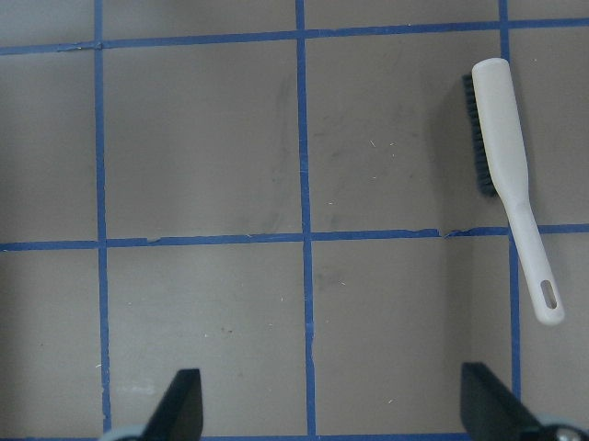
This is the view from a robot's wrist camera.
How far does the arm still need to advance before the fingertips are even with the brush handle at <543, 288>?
about 24.8 cm
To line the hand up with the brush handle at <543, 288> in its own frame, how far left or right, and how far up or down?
right 22.2 cm; down 3.2 cm
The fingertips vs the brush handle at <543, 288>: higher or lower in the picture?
lower
